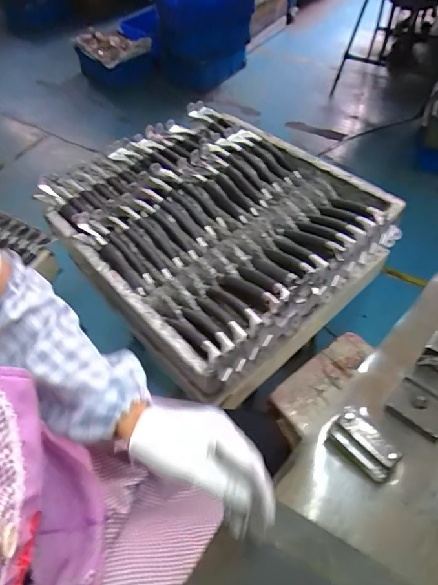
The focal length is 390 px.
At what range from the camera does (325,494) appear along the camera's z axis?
42.9cm

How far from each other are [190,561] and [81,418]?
0.24 m

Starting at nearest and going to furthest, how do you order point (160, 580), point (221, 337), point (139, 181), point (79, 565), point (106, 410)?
point (106, 410)
point (79, 565)
point (160, 580)
point (221, 337)
point (139, 181)

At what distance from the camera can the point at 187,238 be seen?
0.81m

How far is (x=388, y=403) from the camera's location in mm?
468

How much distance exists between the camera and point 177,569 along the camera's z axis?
0.45 m

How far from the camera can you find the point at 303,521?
416mm

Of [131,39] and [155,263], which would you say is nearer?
[155,263]

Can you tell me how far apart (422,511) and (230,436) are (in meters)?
0.24

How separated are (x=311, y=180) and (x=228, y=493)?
0.73 meters

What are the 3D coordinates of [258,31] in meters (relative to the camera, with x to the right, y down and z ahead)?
(0.250, -1.646, 2.455)

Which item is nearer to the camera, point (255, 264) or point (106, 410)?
point (106, 410)

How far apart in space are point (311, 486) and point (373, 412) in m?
0.12

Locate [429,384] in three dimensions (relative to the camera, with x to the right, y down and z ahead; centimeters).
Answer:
(24.9, 10.9, 46.9)

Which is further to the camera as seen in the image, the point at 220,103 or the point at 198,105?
the point at 220,103

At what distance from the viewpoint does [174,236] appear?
31.66 inches

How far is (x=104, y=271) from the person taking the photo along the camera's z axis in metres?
0.73

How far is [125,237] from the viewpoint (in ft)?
2.56

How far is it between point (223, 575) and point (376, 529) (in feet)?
0.54

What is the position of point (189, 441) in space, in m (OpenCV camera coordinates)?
(-0.025, 0.126, 0.333)

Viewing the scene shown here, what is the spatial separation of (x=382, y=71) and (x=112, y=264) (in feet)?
7.70

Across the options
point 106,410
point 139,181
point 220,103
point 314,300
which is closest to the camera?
point 106,410

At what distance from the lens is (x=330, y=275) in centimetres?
71.0
